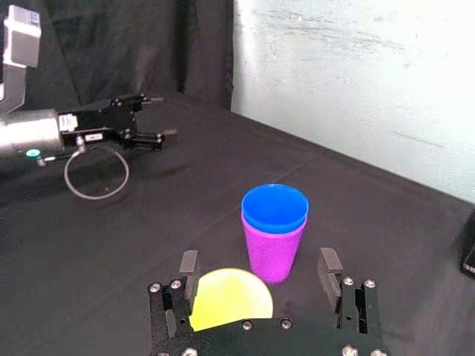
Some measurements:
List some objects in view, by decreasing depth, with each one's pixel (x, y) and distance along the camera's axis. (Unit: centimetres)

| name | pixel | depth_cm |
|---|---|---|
| blue cup | [269, 208] | 31.9 |
| purple cup | [271, 256] | 28.1 |
| yellow plate | [229, 295] | 23.1 |

